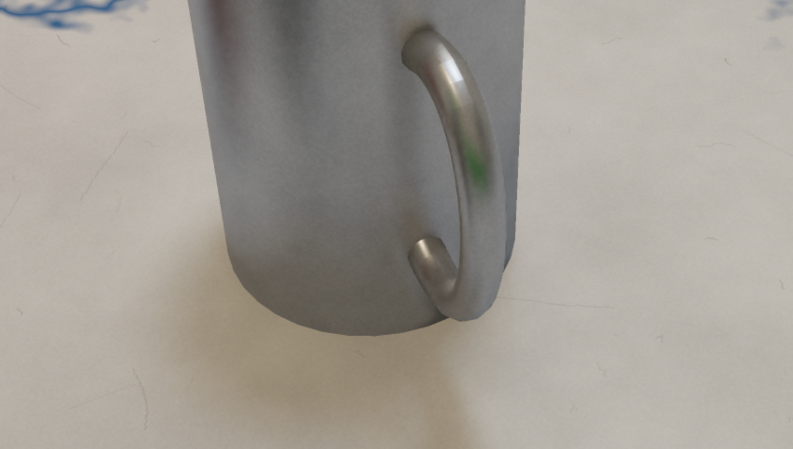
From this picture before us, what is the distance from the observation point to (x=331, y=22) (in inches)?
11.12

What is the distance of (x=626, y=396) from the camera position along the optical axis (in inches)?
13.06

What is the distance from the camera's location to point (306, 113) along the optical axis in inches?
11.84

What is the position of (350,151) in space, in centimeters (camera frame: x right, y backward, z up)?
(-1.0, -30.6, 1.7)

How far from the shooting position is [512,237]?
366 mm

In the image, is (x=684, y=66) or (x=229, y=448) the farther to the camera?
(x=684, y=66)

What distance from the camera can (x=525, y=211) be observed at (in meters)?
0.38

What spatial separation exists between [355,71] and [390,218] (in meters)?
0.04

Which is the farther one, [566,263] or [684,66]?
[684,66]

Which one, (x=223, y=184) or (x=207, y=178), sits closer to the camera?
(x=223, y=184)

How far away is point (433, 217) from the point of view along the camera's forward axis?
0.33 m

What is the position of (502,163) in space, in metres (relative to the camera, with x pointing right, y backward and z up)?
(0.026, -0.335, 0.015)

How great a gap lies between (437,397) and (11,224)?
13.7 centimetres

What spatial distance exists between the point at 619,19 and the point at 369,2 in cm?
18.9

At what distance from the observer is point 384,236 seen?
325 mm

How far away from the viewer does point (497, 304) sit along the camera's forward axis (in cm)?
35.6

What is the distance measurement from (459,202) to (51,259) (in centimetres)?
14.3
